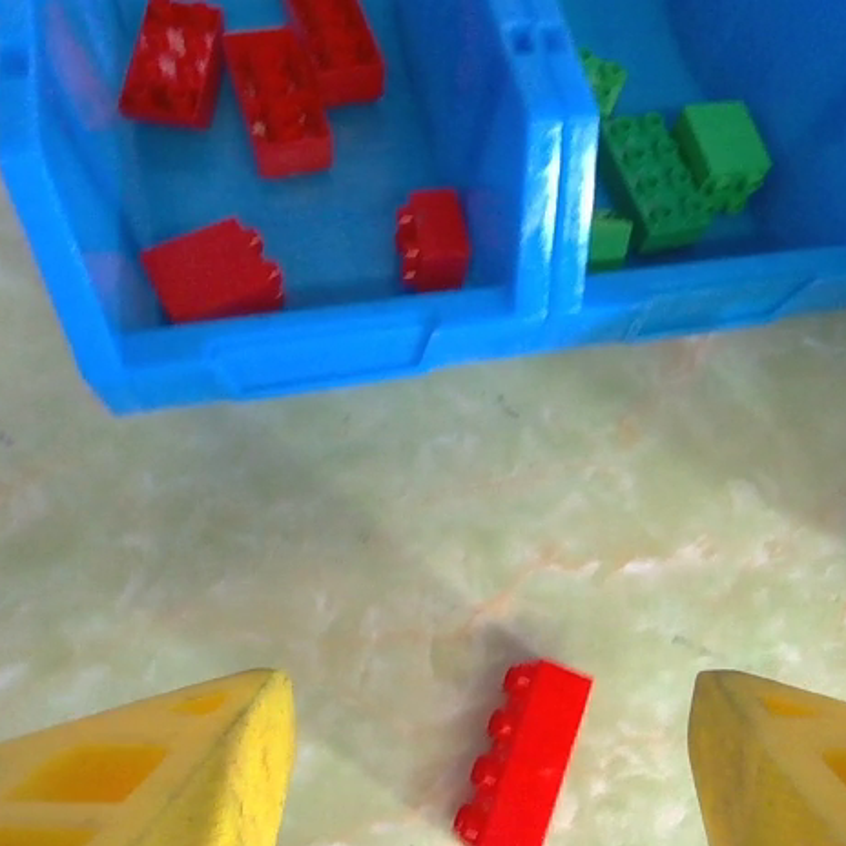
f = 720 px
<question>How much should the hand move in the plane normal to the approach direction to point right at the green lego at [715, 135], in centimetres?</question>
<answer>Right by 10.0 cm / up by 3.4 cm</answer>
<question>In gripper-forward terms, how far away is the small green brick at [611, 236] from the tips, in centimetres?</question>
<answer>23.5 cm</answer>
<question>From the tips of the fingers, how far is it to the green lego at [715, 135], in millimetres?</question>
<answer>304 mm</answer>
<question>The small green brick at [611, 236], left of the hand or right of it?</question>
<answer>Right</answer>
